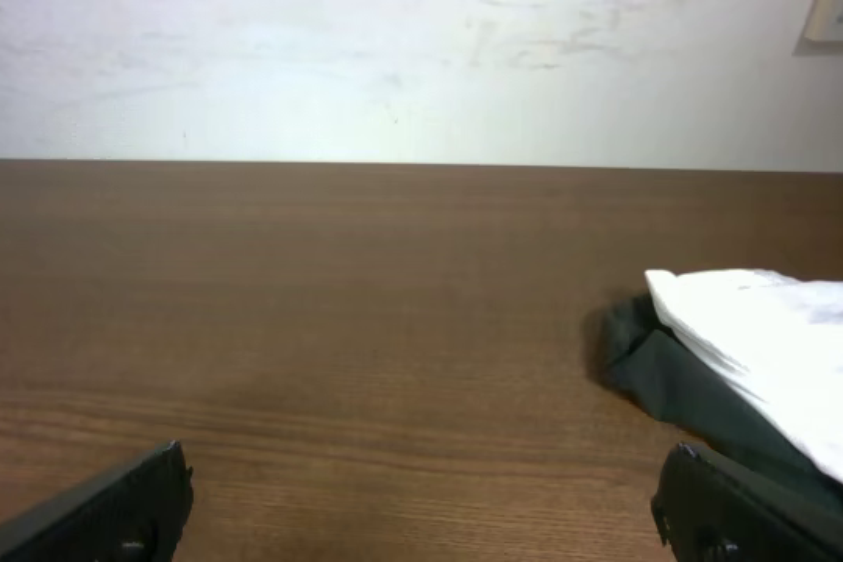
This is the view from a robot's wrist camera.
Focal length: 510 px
With respect to the gripper tips, the lateral displacement of the cloth near (812,345) is twenty-five centimetres to the right.
Relative to the end effector, the dark garment near (656,373) falls on the right.
The remaining forward travel before the fingers are even with the dark garment near (656,373) is nineteen centimetres.
The fingertips would draw even with the cloth near (812,345) after a forward move of twenty-one centimetres.
